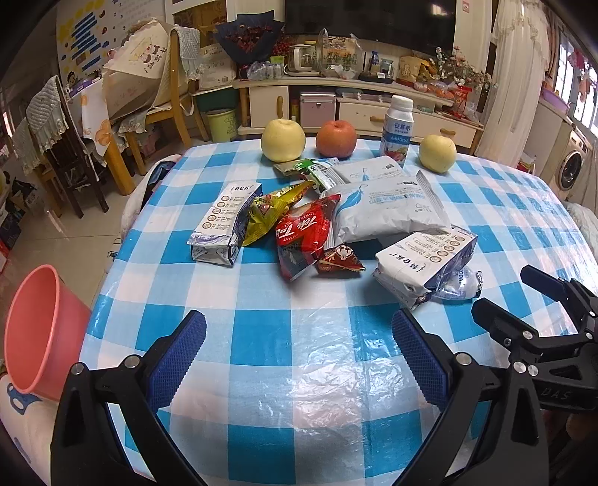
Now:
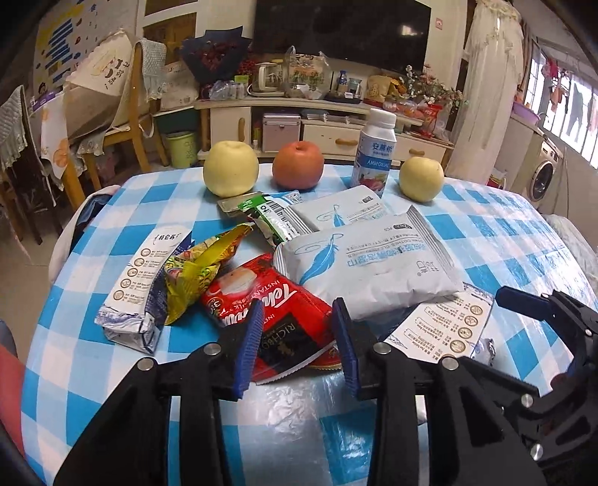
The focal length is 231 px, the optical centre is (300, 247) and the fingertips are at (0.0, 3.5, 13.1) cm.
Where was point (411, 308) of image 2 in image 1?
[410, 233]
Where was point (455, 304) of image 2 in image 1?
[444, 235]
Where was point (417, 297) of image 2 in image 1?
[414, 226]
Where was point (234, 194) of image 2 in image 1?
[286, 160]
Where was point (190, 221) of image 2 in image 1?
[252, 179]
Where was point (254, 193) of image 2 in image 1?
[302, 159]
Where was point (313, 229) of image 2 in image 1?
[346, 182]
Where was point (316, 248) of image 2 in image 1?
[349, 192]
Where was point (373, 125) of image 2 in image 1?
[395, 109]
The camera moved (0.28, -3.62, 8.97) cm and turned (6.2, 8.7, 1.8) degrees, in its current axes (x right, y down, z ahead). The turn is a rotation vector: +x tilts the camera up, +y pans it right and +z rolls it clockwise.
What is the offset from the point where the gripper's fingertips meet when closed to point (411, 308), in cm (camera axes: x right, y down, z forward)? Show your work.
Same point in image 1: (410, 233)
Lens distortion: too large to triangulate
Estimated depth ≈ 14.5 cm
Right of the camera ≈ 7.8 cm
Down from the camera ≈ 4.3 cm
Offset = (right, down, depth) − fingertips = (7.8, 4.3, 14.5) − (0.0, 3.5, 13.1) = (7.8, 0.8, 1.4) cm
Between the fingers? no
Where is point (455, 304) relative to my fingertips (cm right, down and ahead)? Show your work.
Same point in image 1: (444, 235)
Lens distortion: large, but it has little effect on this depth
Corrected for the turn = (444, 235) rotated by (-6.2, -8.7, -1.8) degrees = (399, 256)
Disparity in x = 399 − 455 = -56 px
Pixels from centre = 399 − 300 = 99 px
Depth = (focal length × move right − pixels from centre × move ahead) / disparity = (231 × 0.28 − 99 × 8.97) / (-56) = (64.68 − 888.03) / (-56) = -823.35 / (-56) = 14.7 cm
Right of the camera ≈ 12.1 cm
Down from the camera ≈ 4.4 cm
Offset = (right, down, depth) − fingertips = (12.1, 4.4, 14.7) − (0.0, 3.5, 13.1) = (12.1, 0.9, 1.6) cm
Between the fingers? no
